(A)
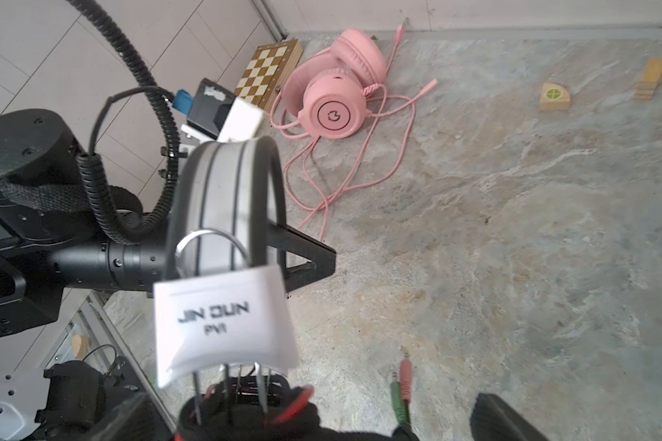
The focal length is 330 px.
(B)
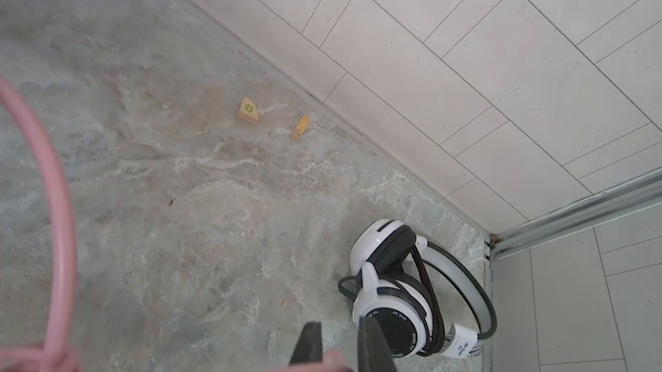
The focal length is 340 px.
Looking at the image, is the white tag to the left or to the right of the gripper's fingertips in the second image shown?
Right

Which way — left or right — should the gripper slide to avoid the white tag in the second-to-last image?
Right

